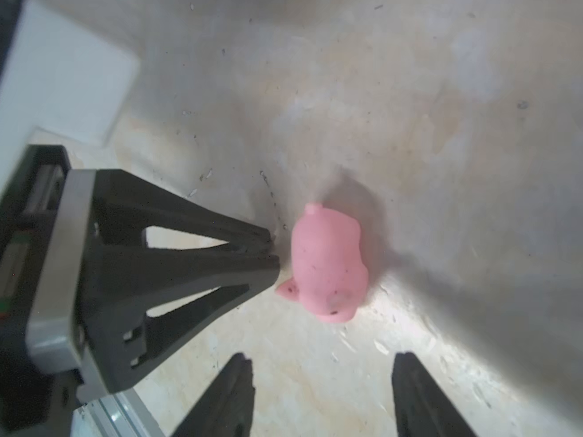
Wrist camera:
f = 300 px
**How wide is the pink pig at pixel (328, 282) where the fingers would close on it (centimeters)?**
I'd say 3.3 centimetres.

